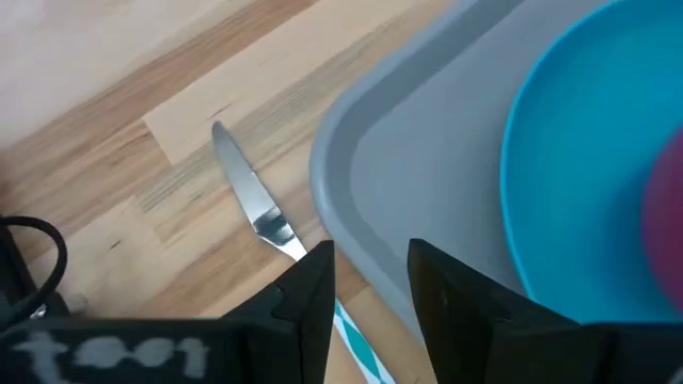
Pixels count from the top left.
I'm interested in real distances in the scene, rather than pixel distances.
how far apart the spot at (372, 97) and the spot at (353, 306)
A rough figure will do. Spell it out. Twelve centimetres
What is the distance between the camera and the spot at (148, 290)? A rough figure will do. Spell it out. Twenty centimetres
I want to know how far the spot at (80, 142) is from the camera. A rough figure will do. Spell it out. Twenty-three centimetres
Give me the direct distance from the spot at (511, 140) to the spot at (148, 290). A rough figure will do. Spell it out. Twenty-two centimetres
